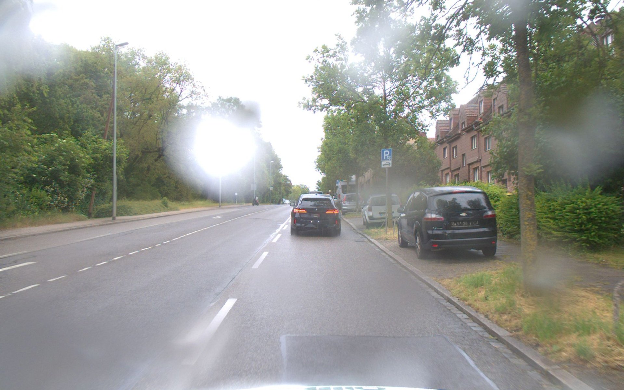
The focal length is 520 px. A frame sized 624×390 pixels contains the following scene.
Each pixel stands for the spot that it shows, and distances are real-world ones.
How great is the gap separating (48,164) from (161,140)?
32211 mm

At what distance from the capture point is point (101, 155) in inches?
1260

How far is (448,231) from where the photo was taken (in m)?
11.8

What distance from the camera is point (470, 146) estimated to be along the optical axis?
151 feet

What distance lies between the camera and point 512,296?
266 inches

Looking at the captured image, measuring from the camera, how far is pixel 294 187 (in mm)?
18805

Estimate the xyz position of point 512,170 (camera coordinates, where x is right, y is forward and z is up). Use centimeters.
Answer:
(621, 1666, 64)

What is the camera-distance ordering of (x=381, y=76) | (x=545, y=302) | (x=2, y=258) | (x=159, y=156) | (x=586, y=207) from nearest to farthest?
(x=545, y=302), (x=586, y=207), (x=2, y=258), (x=381, y=76), (x=159, y=156)

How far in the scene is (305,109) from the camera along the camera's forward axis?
69.9ft

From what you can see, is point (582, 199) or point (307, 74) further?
point (307, 74)

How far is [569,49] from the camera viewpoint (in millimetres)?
7757

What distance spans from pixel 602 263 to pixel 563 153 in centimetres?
292

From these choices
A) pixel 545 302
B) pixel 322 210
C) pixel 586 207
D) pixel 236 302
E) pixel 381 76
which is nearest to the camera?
pixel 545 302

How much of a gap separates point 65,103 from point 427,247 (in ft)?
121

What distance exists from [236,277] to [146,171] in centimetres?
6435

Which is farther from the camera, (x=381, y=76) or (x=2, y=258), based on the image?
(x=381, y=76)

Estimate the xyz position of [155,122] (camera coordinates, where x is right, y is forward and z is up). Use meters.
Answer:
(-19.22, 62.38, 7.91)

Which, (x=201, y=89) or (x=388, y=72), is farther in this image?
(x=201, y=89)

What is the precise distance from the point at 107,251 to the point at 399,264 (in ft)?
25.4

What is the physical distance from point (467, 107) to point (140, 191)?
131 feet

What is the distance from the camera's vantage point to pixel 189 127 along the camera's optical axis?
6198cm

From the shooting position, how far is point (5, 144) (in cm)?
2016

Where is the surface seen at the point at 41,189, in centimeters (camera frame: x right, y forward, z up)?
(-1454, 2767, 11)
